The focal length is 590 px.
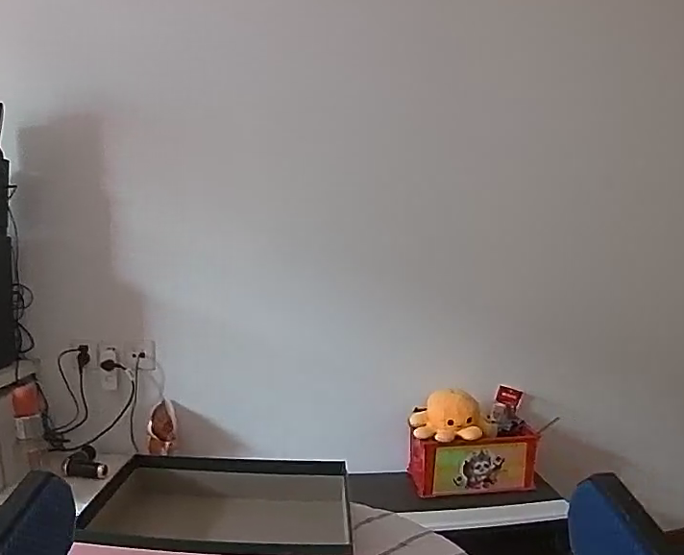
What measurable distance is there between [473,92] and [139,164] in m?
0.990

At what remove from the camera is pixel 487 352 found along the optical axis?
1680 millimetres

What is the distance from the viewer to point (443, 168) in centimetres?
166.6

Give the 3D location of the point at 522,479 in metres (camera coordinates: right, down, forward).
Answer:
(0.489, 0.537, 1.477)

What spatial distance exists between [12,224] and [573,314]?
1.698m

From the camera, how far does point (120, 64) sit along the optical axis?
1593 millimetres

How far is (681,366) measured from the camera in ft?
5.681

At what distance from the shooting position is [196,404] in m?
1.619

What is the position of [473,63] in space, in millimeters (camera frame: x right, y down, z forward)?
(395, -643, 1672)

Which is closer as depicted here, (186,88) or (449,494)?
(449,494)

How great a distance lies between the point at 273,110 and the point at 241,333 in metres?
0.634

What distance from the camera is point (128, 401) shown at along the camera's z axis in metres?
1.588

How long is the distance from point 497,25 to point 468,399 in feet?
3.685

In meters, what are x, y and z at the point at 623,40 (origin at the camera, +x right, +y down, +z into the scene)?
(0.945, -0.799, 1.712)

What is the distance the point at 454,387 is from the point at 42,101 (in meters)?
1.499

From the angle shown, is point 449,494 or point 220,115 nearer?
point 449,494

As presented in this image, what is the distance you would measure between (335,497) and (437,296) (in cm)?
101.2

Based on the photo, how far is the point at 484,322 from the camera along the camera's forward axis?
1678 millimetres

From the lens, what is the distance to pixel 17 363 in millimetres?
1456

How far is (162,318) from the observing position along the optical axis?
1609 mm

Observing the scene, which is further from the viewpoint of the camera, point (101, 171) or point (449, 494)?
point (101, 171)
